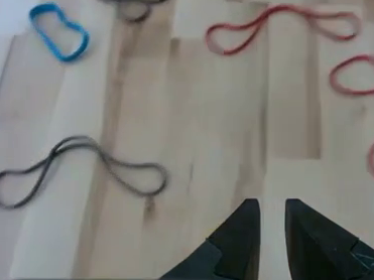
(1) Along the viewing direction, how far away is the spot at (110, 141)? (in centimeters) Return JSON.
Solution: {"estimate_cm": 27.2}
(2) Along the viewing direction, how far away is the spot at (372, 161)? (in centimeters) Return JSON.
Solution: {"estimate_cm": 22.9}
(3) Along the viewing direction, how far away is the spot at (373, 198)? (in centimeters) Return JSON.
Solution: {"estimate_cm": 21.9}
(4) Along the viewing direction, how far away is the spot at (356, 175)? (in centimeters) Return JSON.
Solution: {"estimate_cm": 22.8}
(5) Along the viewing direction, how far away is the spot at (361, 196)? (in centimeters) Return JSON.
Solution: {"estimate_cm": 22.1}
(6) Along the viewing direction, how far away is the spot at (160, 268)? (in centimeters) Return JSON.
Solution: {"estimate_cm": 22.8}
